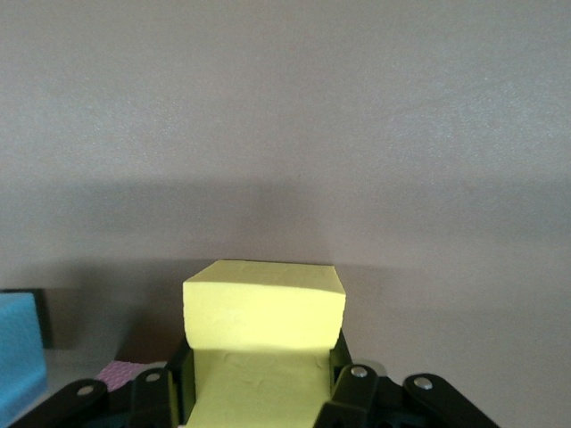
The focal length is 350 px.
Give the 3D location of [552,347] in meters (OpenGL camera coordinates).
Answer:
(0.144, -0.072, -0.185)

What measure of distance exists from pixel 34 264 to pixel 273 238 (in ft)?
0.475

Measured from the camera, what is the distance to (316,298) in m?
0.125

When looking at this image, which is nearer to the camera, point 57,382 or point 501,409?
point 501,409

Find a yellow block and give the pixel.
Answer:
(264,308)

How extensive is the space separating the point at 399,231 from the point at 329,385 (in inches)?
3.53

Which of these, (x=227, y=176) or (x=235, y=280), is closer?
(x=235, y=280)

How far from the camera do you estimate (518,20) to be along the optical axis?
16.5 cm

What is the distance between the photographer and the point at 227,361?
0.128 m

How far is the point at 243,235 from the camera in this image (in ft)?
0.616

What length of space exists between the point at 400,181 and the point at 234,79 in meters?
0.101

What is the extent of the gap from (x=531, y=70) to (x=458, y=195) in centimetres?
6.9

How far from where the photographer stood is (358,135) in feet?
0.583

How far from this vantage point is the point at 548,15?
163 millimetres

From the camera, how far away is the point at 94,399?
0.330ft

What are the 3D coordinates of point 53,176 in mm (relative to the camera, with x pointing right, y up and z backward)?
(-133, 22, -194)

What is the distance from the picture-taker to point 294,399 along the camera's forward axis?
0.405 ft
